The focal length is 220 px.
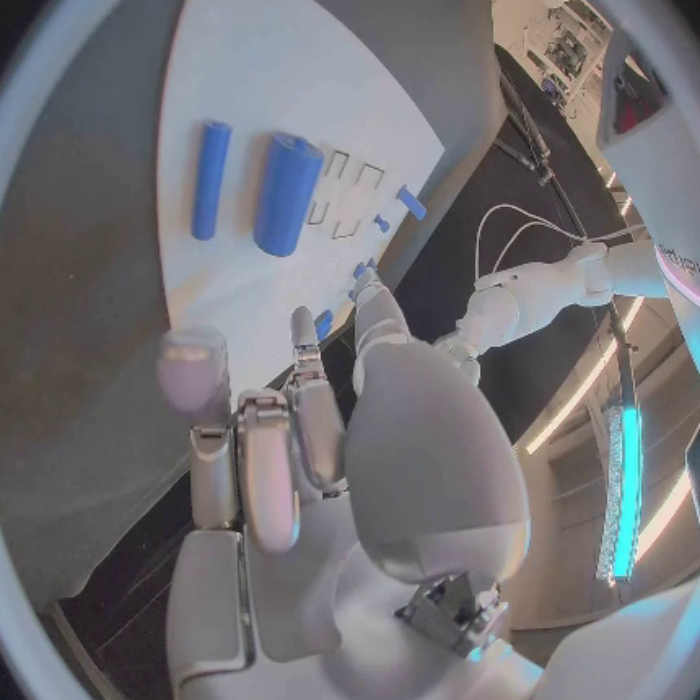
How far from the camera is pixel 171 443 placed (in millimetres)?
229

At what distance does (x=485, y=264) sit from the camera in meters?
0.68

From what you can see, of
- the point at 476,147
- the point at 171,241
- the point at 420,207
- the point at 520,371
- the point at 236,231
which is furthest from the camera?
the point at 520,371

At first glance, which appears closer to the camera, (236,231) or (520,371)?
(236,231)

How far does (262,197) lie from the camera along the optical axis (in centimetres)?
11.6

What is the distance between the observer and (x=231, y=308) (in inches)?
7.02

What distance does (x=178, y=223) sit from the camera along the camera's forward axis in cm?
9.1

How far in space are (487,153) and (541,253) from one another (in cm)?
32.2

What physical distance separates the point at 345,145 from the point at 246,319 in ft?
0.52

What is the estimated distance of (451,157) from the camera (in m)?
0.34

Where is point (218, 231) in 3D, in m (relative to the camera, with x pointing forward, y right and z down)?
(0.119, -0.083, -0.060)

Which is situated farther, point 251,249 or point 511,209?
point 511,209

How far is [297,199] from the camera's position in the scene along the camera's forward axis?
114 millimetres

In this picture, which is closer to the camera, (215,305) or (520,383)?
(215,305)

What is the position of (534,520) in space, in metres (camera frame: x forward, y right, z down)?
(1.402, 1.774, 1.287)

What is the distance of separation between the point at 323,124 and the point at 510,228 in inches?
29.36

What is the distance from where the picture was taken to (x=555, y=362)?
79.7 cm

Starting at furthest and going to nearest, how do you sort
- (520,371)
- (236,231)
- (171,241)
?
(520,371)
(236,231)
(171,241)

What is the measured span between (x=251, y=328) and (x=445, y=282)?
762 mm

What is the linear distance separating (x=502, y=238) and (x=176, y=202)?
0.83 meters

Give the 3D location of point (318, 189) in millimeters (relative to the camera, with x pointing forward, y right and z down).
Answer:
(151, -24, -98)

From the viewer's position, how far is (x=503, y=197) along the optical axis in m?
0.55

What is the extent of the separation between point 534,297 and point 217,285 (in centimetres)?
44.5
